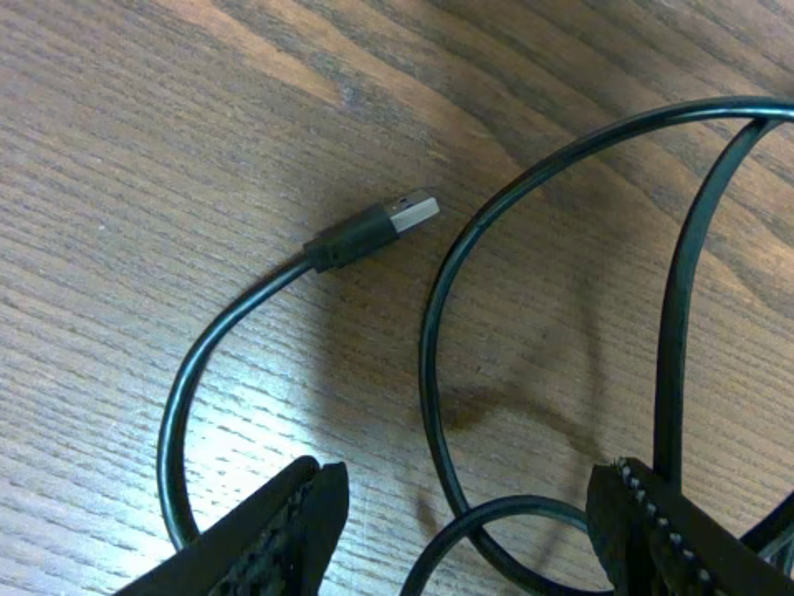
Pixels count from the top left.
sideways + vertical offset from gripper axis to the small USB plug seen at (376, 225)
left by 2.4cm / up by 2.7cm

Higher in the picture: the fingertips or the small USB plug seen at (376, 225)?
the small USB plug seen at (376, 225)

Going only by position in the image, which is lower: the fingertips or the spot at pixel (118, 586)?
the spot at pixel (118, 586)

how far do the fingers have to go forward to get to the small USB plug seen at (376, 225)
6.4cm

